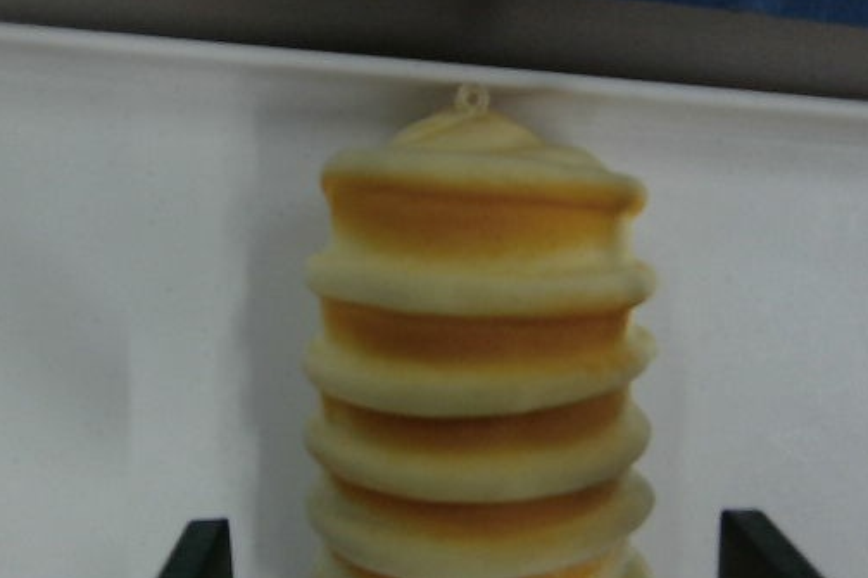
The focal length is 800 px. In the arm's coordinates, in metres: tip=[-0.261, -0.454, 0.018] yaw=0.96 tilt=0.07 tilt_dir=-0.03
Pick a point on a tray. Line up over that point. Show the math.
Tray: at (90, 218)
Going straight down, the gripper lands at: (469, 532)
Error right in the image ≈ -0.076 m
Error up in the image ≈ 0.063 m
Image right, in the arm's axes = (cos(yaw), sin(yaw)) = (cos(0.96), sin(0.96)) = (0.574, 0.819)
Image up, in the arm's axes = (-sin(yaw), cos(yaw)) = (-0.819, 0.574)
Move = error right × image right + error up × image up = -0.076 × (0.574, 0.819) + 0.063 × (-0.819, 0.574) = (-0.095, -0.026) m
Target = tip + move = (-0.261, -0.454) + (-0.095, -0.026) = (-0.356, -0.480) m
Length of the move = √((-0.095)² + (-0.026)²) = 0.098 m
Already lined up (within 0.02 m)? 0.098 ≥ 0.02, so no
